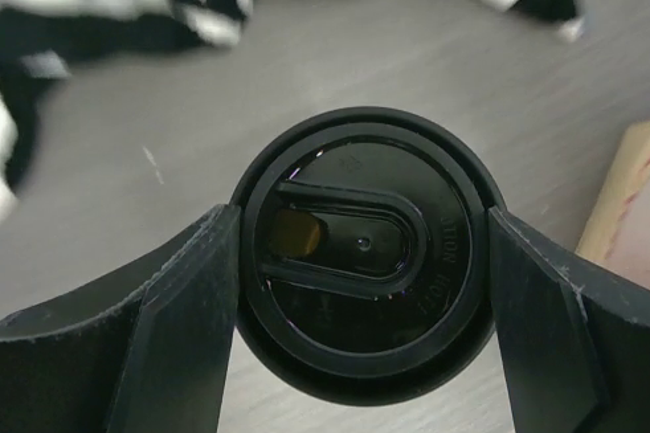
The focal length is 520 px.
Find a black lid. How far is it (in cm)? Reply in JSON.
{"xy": [366, 306], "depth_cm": 14.5}
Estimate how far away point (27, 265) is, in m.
0.364
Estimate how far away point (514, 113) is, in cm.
41.9
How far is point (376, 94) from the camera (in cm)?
40.6
